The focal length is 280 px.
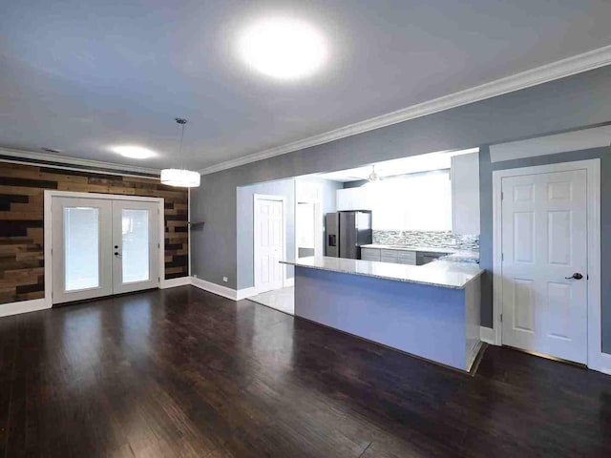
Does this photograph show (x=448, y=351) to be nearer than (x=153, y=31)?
No

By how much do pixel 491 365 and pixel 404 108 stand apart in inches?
111

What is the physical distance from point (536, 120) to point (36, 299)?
24.4ft

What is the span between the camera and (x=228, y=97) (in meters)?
2.72

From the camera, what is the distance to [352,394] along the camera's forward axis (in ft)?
7.78

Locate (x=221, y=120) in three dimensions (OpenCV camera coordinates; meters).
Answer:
(-1.02, -1.31, 3.33)

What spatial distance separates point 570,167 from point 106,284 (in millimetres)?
7483

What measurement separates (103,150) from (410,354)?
5.50m

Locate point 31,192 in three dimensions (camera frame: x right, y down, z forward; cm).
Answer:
(-474, -64, 477)

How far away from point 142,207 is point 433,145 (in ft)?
19.3

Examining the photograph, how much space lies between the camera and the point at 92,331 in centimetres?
384

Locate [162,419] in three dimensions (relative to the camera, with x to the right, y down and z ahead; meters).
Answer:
(-1.08, 1.45, 2.09)

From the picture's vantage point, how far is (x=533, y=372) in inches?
104

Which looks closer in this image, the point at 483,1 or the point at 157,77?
the point at 483,1

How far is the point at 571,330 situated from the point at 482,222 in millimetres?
1339

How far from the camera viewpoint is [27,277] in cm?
473

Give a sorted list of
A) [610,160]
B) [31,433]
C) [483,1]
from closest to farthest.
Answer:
[483,1] < [31,433] < [610,160]

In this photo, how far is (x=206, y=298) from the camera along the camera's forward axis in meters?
5.52

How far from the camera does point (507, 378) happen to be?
2562 mm

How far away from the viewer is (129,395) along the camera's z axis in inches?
94.0

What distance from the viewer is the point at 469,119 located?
2.68 metres

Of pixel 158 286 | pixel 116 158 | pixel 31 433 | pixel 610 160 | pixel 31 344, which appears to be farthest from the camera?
pixel 158 286

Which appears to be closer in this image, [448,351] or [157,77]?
[157,77]
